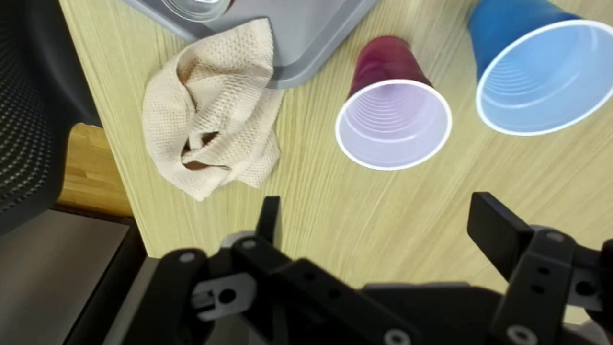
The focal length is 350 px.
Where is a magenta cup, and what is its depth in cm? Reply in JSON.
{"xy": [392, 124], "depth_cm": 34.6}
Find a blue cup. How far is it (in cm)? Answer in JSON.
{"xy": [541, 82], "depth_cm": 29.8}
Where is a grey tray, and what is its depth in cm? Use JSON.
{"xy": [307, 29], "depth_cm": 35.2}
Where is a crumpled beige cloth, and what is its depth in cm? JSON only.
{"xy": [225, 110], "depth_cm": 35.7}
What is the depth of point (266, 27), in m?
0.351
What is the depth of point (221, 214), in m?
0.589
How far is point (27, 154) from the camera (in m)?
0.666
